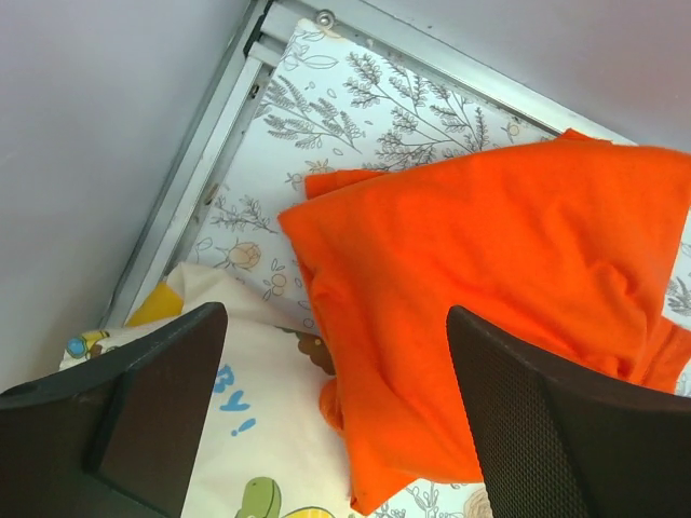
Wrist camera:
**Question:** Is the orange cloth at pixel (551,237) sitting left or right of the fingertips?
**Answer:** Right

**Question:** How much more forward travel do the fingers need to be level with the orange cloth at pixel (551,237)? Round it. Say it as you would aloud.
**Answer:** Three inches

